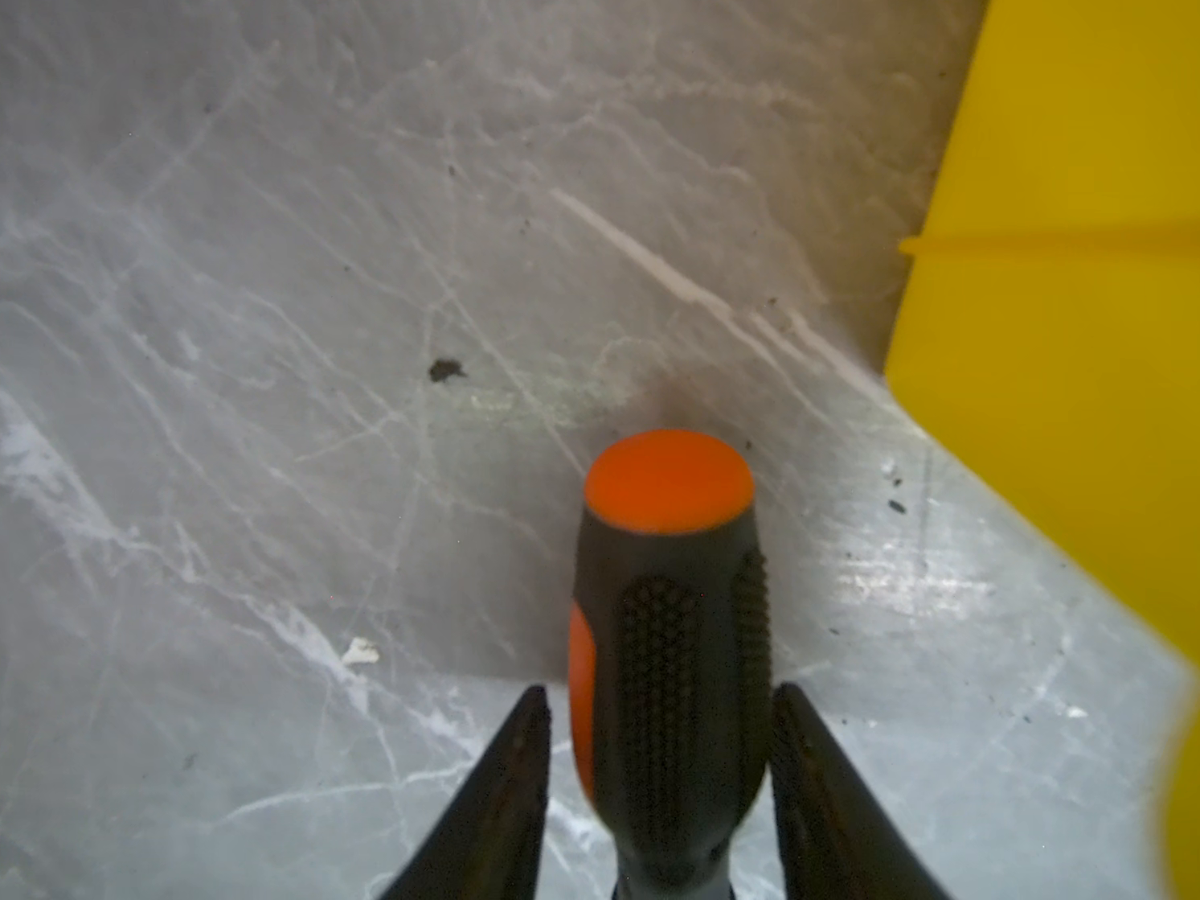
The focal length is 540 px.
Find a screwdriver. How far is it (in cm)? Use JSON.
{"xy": [669, 613], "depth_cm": 6.5}
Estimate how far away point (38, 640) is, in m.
0.113
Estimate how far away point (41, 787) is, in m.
0.123
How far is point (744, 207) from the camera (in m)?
0.081
